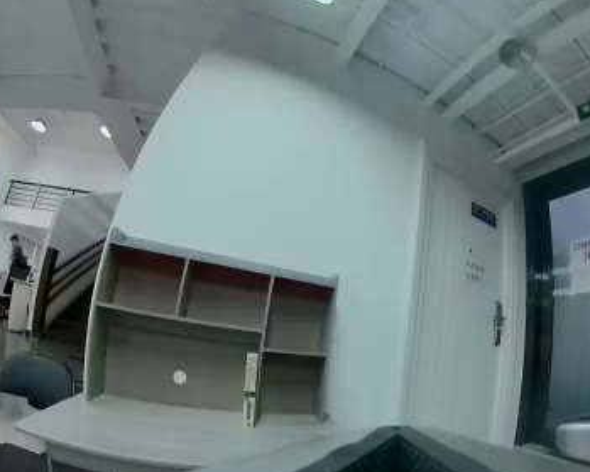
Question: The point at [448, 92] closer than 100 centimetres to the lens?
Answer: No.

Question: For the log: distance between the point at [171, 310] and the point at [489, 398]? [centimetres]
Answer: 190 centimetres.

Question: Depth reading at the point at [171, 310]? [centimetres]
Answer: 99 centimetres.

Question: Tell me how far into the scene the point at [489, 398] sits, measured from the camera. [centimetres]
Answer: 110 centimetres.

